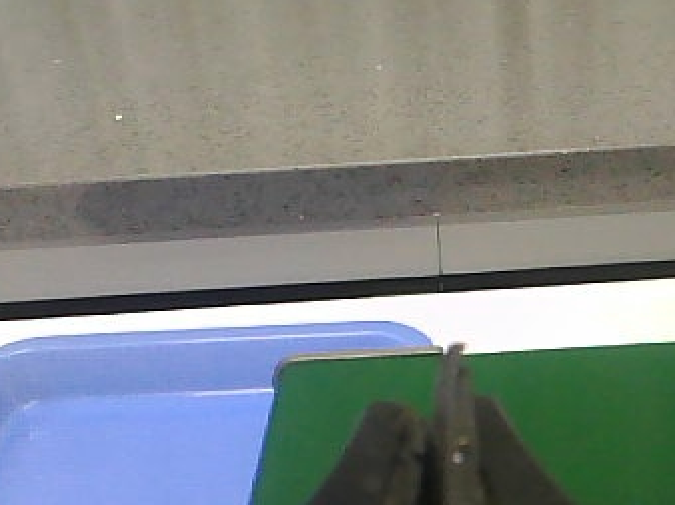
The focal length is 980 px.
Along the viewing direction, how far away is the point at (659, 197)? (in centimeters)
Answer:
Close to 59.8 centimeters.
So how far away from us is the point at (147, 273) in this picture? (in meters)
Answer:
I'd estimate 0.652 meters.
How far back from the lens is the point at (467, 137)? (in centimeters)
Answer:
I'd estimate 62.2 centimeters.
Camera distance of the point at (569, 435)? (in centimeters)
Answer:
Roughly 40.1 centimeters from the viewpoint.
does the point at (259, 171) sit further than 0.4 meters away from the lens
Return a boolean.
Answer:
true
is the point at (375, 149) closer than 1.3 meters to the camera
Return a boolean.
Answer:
true
